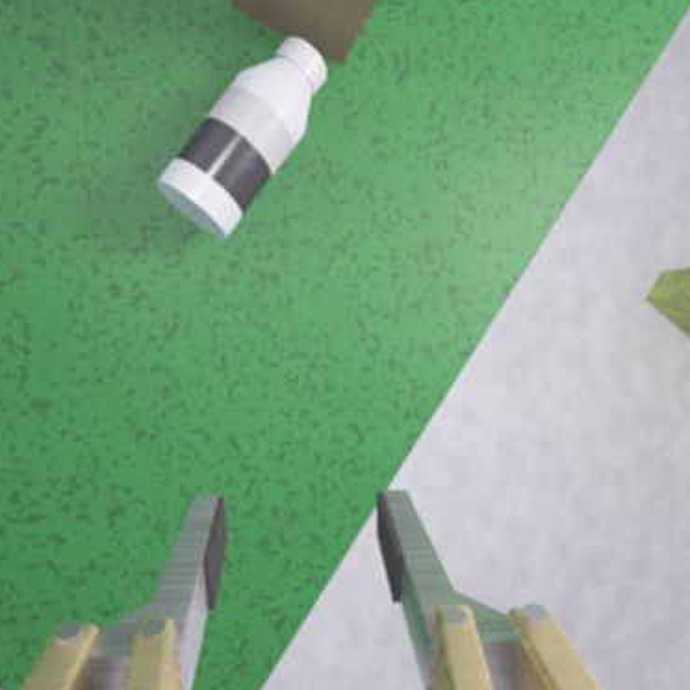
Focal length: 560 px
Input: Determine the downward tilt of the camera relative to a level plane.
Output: 74 deg
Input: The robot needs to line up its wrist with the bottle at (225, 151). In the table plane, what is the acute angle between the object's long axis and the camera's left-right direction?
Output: 53 deg
